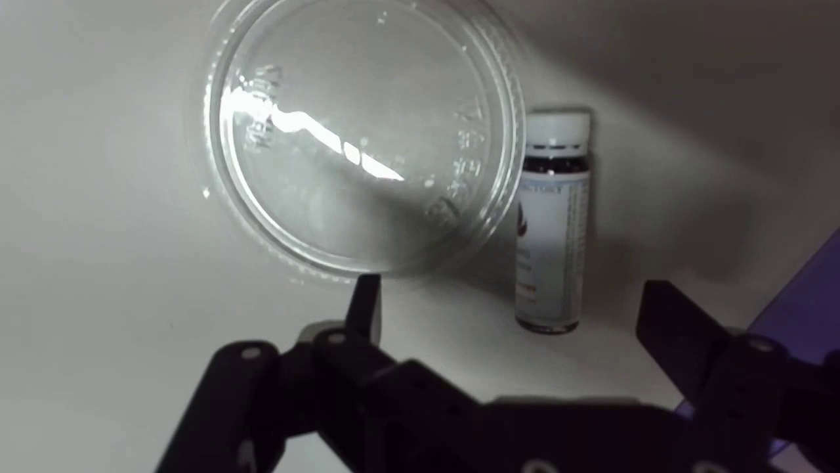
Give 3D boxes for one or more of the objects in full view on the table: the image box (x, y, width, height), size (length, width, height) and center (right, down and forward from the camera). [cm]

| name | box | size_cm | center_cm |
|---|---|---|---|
| small bottle | [515, 112, 76, 222] | [7.8, 2.4, 2.0] | [4.8, -0.5, 17.7] |

